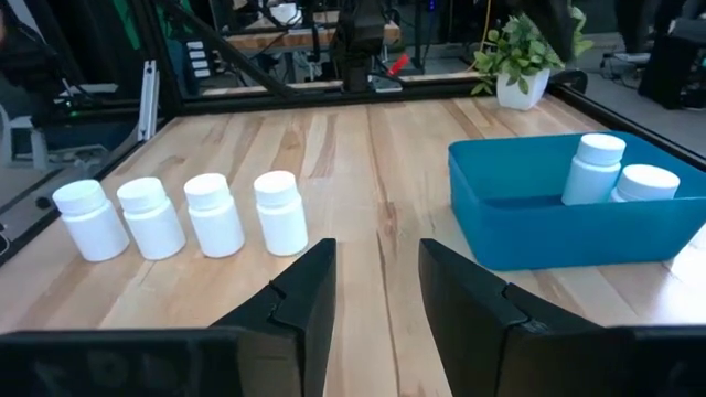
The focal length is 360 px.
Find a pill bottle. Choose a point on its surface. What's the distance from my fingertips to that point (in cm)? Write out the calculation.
Where the fingertips would meet: pixel (386, 256), depth ~ 10.9 cm
Pill bottle: pixel (89, 215), depth ~ 32.1 cm
Ahead = object depth - fingertip depth = 32.1 - 10.9 = 21.2 cm
Right of the fingertips ~ -24.7 cm
Down from the fingertips ~ 0.0 cm
Total distance = sqrt(ahead**2 + right**2 + down**2) = sqrt(21.2**2 + (-24.7)**2 + 0.0**2) = 32.6 cm
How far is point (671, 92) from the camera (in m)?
2.727
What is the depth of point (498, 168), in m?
0.378
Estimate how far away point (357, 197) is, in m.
0.416
